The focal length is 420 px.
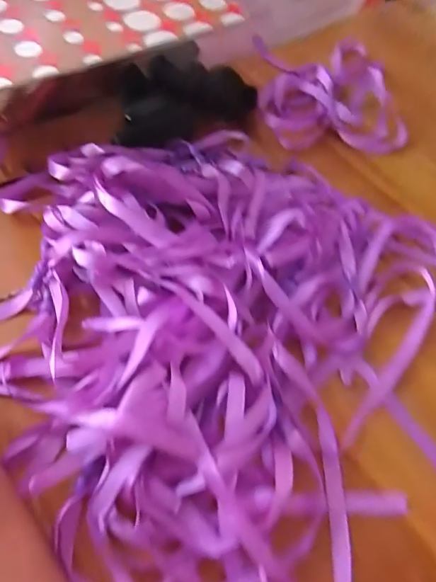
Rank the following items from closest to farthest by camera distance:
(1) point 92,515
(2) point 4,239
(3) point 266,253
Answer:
(1) point 92,515
(3) point 266,253
(2) point 4,239

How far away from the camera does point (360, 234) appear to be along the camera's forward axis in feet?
1.107

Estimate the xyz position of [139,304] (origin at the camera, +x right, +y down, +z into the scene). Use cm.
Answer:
(-5.1, 0.8, 27.1)

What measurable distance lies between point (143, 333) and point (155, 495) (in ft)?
0.286

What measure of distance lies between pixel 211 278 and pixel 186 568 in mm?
159

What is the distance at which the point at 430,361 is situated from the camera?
29.0 centimetres

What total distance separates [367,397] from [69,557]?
0.639ft

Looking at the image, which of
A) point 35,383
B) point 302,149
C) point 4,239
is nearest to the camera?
point 35,383

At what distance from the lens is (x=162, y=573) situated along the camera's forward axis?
21.4cm

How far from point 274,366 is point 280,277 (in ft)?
0.208

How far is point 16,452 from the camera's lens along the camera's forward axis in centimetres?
24.0

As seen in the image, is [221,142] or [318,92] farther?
[318,92]

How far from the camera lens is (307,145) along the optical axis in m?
0.399

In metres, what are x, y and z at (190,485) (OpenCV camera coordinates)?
(-0.014, 0.103, 0.222)

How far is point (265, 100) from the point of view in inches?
16.47

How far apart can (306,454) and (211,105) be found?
0.309 metres

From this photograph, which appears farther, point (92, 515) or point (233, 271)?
point (233, 271)

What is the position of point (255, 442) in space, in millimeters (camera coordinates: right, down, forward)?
(21, 84, 233)

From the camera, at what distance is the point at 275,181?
34.2cm

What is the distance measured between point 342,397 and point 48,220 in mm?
224

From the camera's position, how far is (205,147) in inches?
14.59

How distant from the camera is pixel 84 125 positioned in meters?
0.375

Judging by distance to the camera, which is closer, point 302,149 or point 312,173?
point 312,173
